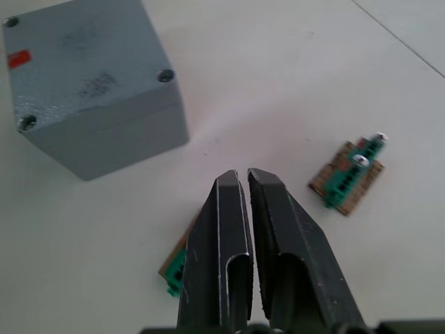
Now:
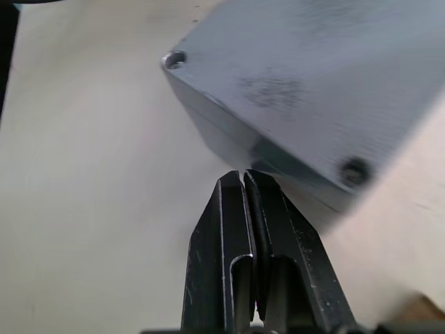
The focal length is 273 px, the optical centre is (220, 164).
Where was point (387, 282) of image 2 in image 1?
[182, 196]
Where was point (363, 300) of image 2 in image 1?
[168, 211]
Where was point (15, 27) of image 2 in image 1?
out of view
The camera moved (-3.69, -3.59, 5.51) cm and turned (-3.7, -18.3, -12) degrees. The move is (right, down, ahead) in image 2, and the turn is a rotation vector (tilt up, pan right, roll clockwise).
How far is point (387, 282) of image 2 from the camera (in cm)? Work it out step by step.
Same point in image 1: (182, 196)
Lens distortion: small
Corrected for the turn = (182, 196) rotated by (3.7, 18.3, 12) degrees = (265, 179)
Disparity in x = 265 − 387 = -122 px
Pixels from centre = 265 − 220 = 45 px
Depth = (focal length × move right − pixels from centre × move ahead) / disparity = (273 × (-3.69) − 45 × 5.51) / (-122) = (-1007.37 − 247.95) / (-122) = -1255.32 / (-122) = 10.3 cm
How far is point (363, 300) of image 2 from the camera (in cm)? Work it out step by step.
Same point in image 1: (168, 211)
Lens distortion: small
Corrected for the turn = (168, 211) rotated by (3.7, 18.3, 12) degrees = (249, 190)
Disparity in x = 249 − 363 = -114 px
Pixels from centre = 249 − 220 = 29 px
Depth = (focal length × move right − pixels from centre × move ahead) / disparity = (273 × (-3.69) − 29 × 5.51) / (-114) = (-1007.37 − 159.79) / (-114) = -1167.16 / (-114) = 10.2 cm
